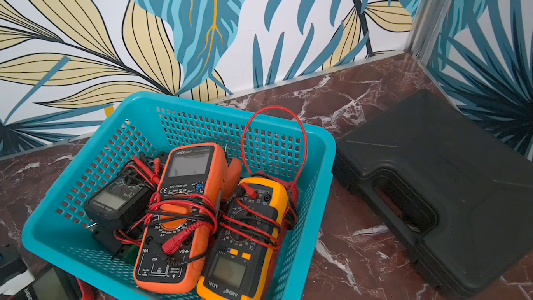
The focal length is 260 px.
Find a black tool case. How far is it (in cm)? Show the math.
Location: (458, 192)
Edge pixels: (392, 232), (497, 140)
Apparent size = √((497 − 392)² + (232 − 140)²) = 140 px
True size ≈ 18.5 cm
Distance = focal length × true size ÷ apparent size = 260 × 18.5 ÷ 140 = 34.4 cm
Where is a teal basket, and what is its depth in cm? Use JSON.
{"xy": [321, 159], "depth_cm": 34.3}
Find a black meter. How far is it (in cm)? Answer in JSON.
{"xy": [115, 201], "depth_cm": 36.0}
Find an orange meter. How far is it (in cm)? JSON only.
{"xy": [184, 216], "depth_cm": 29.5}
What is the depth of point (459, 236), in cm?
29.8
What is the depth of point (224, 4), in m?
0.456
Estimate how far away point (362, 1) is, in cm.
49.9
